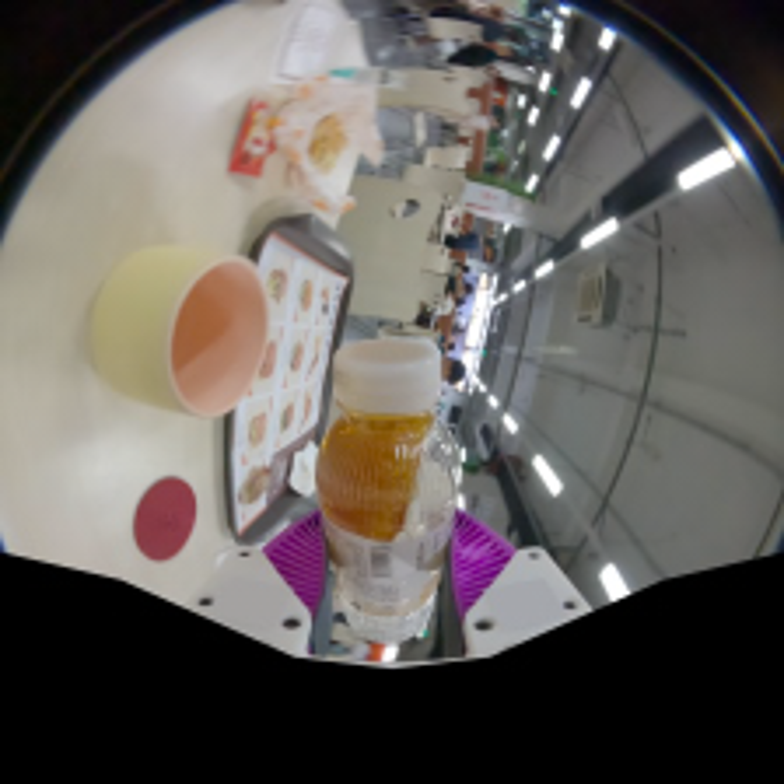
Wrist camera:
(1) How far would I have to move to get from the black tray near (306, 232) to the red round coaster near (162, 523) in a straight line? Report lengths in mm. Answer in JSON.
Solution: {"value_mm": 330}
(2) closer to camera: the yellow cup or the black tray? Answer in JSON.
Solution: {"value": "yellow cup"}
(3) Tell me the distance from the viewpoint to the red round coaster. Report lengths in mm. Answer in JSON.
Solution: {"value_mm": 190}
